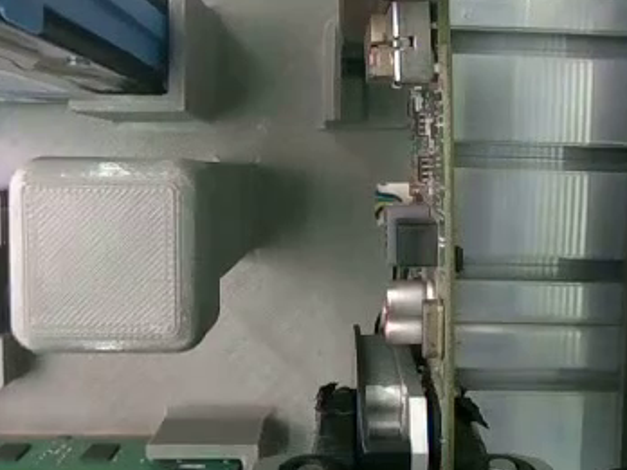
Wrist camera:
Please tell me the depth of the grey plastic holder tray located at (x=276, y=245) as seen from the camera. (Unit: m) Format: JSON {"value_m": 0.246}
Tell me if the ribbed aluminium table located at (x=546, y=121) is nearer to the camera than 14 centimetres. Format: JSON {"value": false}
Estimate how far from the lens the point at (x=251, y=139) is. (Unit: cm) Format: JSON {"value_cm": 24.2}
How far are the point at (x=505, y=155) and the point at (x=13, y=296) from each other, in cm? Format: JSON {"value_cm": 18.0}
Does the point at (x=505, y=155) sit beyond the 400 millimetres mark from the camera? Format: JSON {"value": false}
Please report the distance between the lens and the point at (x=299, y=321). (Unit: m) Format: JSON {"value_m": 0.248}
